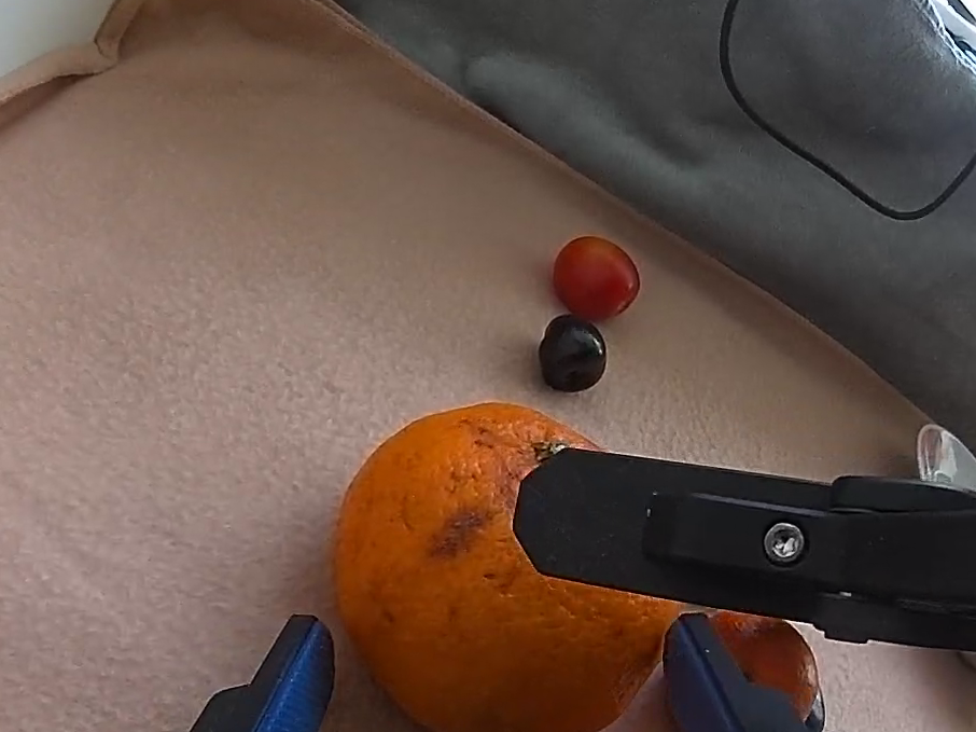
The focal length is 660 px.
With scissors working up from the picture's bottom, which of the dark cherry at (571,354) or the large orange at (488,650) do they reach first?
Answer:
the large orange
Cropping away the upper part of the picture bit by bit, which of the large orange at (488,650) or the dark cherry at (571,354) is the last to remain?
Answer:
the large orange
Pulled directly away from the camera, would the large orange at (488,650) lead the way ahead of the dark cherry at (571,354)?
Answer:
no
